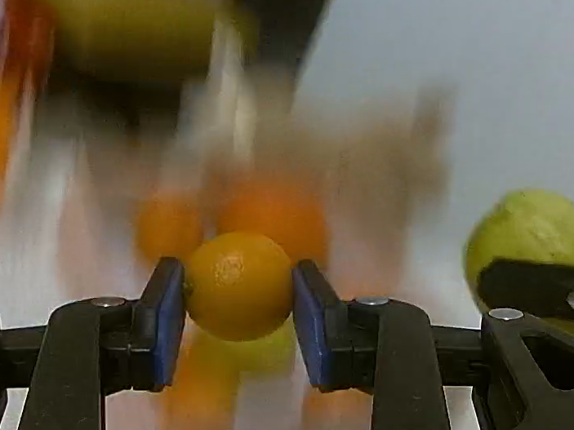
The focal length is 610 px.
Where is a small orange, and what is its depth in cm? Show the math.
Pixel: (238, 274)
Edge pixels: (238, 232), (238, 340)
Apparent size = 340 - 232 = 108 px
True size ≈ 2.6 cm
Distance = focal length * true size / apparent size = 610 * 2.6 / 108 = 14.7 cm
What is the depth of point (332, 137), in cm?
50.3
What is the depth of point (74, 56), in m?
1.48
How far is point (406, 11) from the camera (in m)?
0.94
